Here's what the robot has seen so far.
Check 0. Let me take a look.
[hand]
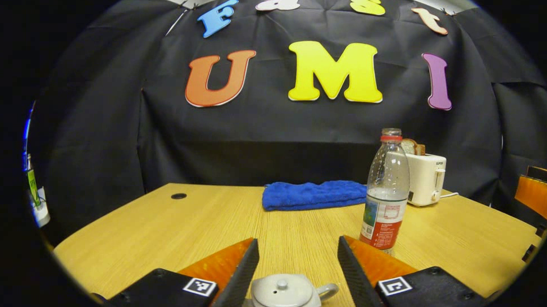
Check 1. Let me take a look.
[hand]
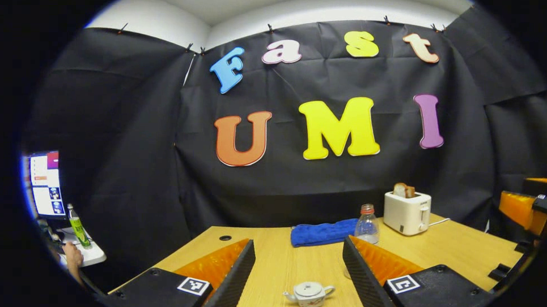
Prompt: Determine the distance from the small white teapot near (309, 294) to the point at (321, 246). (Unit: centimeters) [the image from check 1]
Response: Best guess: 34.7 cm.

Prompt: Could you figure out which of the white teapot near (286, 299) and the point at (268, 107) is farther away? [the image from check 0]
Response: The more distant is the point at (268, 107).

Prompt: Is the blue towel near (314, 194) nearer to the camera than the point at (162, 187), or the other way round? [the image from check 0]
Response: The blue towel near (314, 194) is in front.

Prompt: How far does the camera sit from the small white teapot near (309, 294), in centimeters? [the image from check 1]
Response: 22.7 cm, roughly.

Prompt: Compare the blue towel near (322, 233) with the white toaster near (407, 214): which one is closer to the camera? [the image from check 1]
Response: The white toaster is nearer.

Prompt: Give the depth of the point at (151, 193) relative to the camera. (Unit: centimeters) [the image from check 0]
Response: 53.4 cm, roughly.

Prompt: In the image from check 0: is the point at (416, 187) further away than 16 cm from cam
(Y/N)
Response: Y

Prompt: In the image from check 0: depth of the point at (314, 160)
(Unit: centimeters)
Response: Roughly 61.7 cm from the viewpoint.

